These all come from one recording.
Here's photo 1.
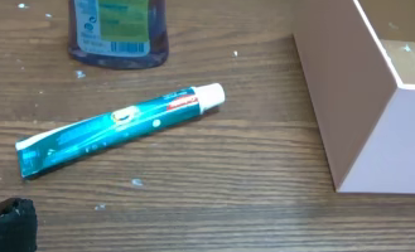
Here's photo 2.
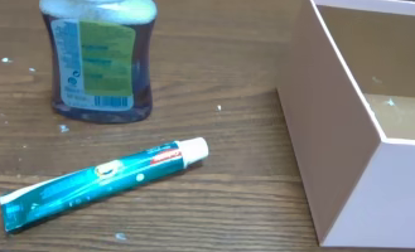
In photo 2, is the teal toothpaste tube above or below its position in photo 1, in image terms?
Below
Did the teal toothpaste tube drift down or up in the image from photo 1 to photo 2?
Down
